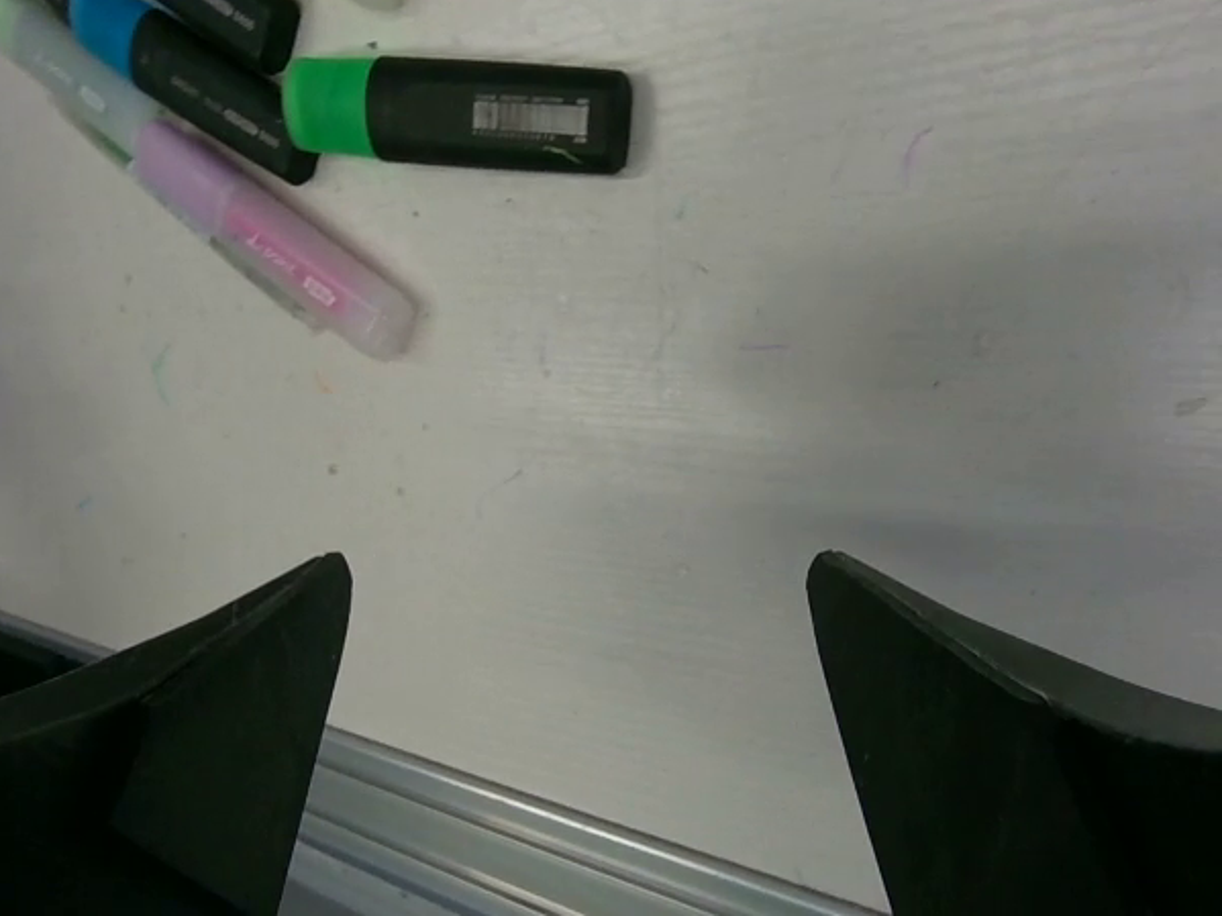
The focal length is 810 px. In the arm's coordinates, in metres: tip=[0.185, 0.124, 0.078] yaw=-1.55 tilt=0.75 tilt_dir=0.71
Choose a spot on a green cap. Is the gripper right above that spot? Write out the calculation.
Green cap: pixel (327, 115)
Where the gripper would land: (717, 435)
Gap right in the image ≈ -0.111 m
Gap up in the image ≈ 0.079 m
Image right, in the arm's axes = (cos(yaw), sin(yaw)) = (cos(-1.55), sin(-1.55)) = (0.021, -1.000)
Image up, in the arm's axes = (-sin(yaw), cos(yaw)) = (1.000, 0.021)
Move = gap right · image right + gap up · image up = -0.111 · (0.021, -1.000) + 0.079 · (1.000, 0.021) = (0.077, 0.113) m
Goal = tip + move = (0.185, 0.124) + (0.077, 0.113) = (0.262, 0.237) m
Length of the move = √(0.077² + 0.113²) = 0.137 m
Lined up (within 0.02 m)? 0.137 ≥ 0.02, so no
